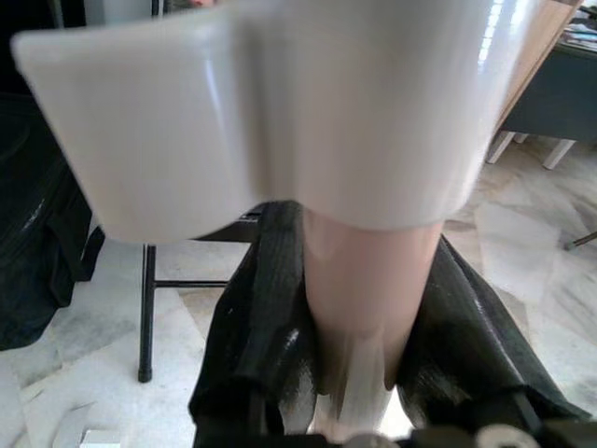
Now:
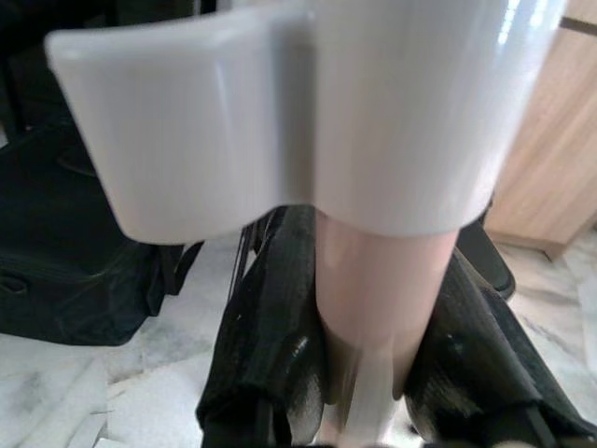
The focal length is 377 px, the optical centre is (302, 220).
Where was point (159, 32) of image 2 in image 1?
moved
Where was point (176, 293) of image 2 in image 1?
[88, 279]
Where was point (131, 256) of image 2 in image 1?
[19, 245]
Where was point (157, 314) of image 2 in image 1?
[68, 304]
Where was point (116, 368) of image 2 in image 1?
[28, 369]
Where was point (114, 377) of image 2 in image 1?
[27, 379]
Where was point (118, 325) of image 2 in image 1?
[21, 324]
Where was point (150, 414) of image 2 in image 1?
[78, 408]
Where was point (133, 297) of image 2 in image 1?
[34, 290]
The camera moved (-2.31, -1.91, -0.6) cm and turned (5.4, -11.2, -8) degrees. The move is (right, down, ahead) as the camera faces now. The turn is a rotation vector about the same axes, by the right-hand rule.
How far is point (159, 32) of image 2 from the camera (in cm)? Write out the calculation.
Match in image 1: it moved, so can't triangulate
Estimated depth ≈ 5.0 cm
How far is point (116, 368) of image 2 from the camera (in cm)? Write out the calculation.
Match in image 1: (28, 369)
Lens distortion: small
Corrected for the turn = (28, 369) rotated by (-5.4, 11.2, 8) degrees = (102, 359)
Parallax in x = 102 - 116 = -14 px
Pixels from centre = 102 - 302 = -200 px
Depth = (focal length · move right - pixels from centre · move ahead) / parallax = (377 · (-2.31) - (-200) · (-0.6)) / (-14) = (-870.87 - 120) / (-14) = -990.87 / (-14) = 70.8 cm
